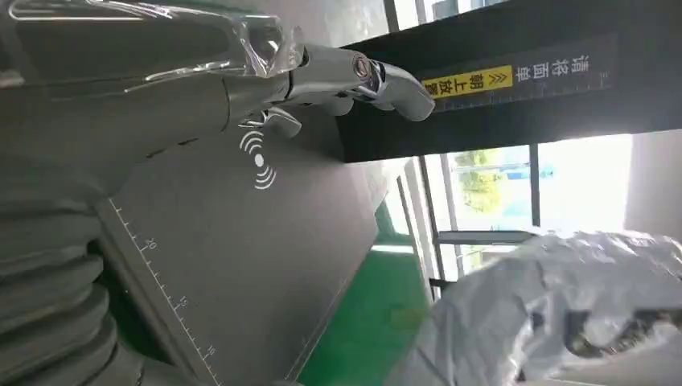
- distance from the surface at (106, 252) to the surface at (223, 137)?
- distance from the surface at (106, 252) to the surface at (223, 137) is roughly 12.9 centimetres
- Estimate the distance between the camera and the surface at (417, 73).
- The scene depth at the surface at (417, 73) is 39.8 centimetres.
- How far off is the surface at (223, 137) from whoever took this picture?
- The surface at (223, 137) has a depth from the camera of 30.0 centimetres.
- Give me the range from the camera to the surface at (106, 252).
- Measured from the camera, the surface at (106, 252) is 21.3 centimetres away.
